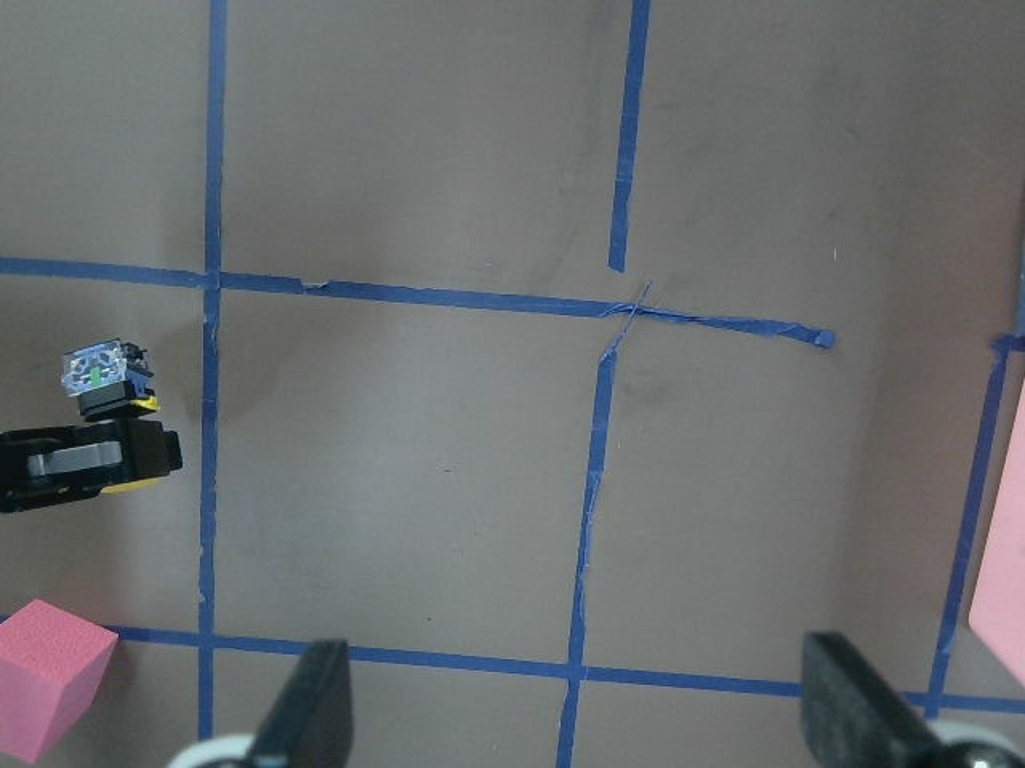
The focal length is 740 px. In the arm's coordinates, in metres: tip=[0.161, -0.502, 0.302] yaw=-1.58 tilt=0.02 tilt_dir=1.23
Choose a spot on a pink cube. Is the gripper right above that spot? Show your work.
Pink cube: pixel (55, 655)
Spot straight below the gripper: (546, 431)
Offset right in the picture ≈ -0.302 m
Offset up in the picture ≈ -0.126 m
Picture right, in the arm's axes = (cos(yaw), sin(yaw)) = (cos(-1.58), sin(-1.58)) = (-0.009, -1.000)
Picture up, in the arm's axes = (-sin(yaw), cos(yaw)) = (1.000, -0.009)
Move = offset right × picture right + offset up × picture up = -0.302 × (-0.009, -1.000) + (-0.126) × (1.000, -0.009) = (-0.123, 0.303) m
New position = tip + move = (0.161, -0.502) + (-0.123, 0.303) = (0.038, -0.199) m
Length of the move = √((-0.123)² + 0.303²) = 0.327 m
Lined up (within 0.02 m)? 0.327 ≥ 0.02, so no
